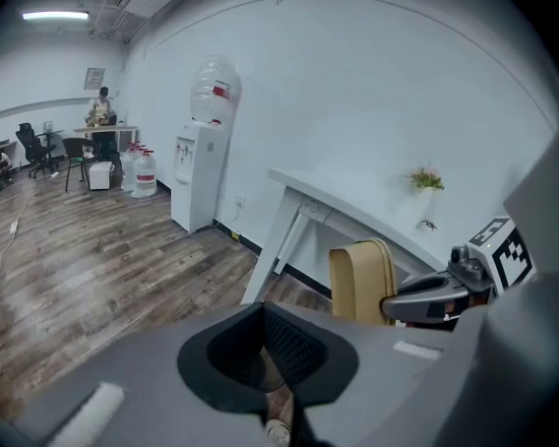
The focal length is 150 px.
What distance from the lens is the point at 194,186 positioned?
95.0 centimetres

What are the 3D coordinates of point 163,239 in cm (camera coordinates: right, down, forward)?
(-88.9, 11.8, 94.6)

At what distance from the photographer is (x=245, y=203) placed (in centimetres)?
112.9

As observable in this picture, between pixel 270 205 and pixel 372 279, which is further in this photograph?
pixel 270 205

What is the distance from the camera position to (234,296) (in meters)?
0.803

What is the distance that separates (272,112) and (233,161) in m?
0.449

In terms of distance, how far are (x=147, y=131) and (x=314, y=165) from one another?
91.71 inches

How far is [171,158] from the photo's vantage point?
1.350 m

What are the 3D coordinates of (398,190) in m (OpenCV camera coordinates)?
(0.654, -0.187, 0.708)

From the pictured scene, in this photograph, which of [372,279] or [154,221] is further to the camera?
[154,221]

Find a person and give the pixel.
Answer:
(102, 104)

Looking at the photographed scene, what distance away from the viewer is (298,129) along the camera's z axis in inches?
32.46

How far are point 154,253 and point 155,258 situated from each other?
0.050m

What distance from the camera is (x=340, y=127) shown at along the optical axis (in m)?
0.734

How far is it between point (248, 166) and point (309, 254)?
0.767m

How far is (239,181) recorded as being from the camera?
43.07 inches

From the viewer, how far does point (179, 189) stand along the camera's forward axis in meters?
0.993

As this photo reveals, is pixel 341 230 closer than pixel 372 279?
No
